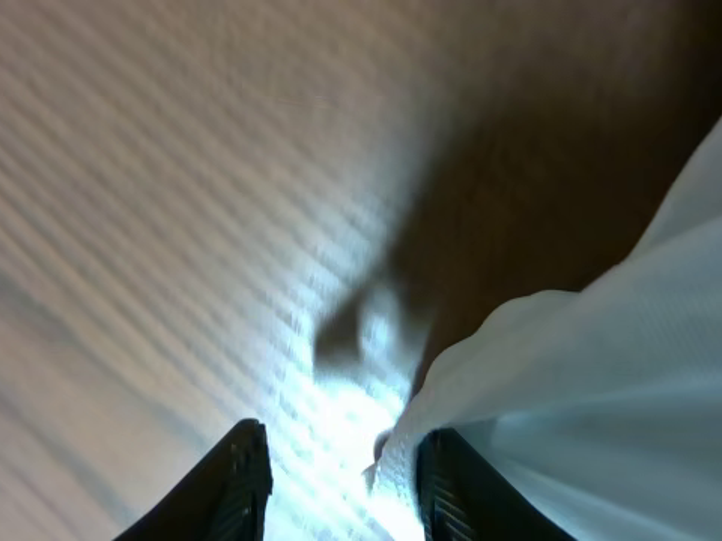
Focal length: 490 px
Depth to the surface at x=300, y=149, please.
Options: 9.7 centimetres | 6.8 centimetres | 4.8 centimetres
9.7 centimetres
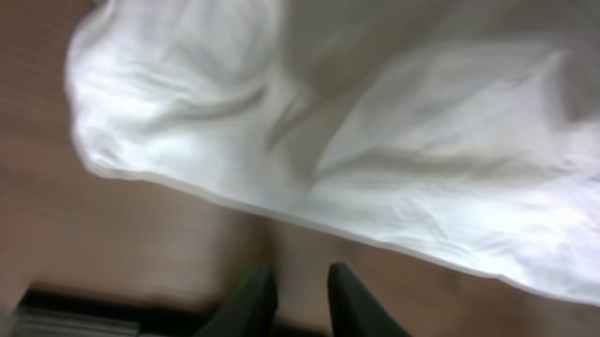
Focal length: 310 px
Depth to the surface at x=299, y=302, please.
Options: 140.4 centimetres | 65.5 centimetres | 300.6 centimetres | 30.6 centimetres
30.6 centimetres
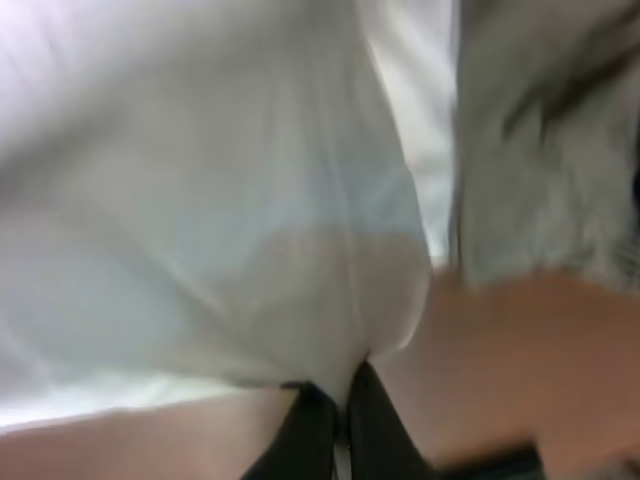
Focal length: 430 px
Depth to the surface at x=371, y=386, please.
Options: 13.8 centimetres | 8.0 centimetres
8.0 centimetres
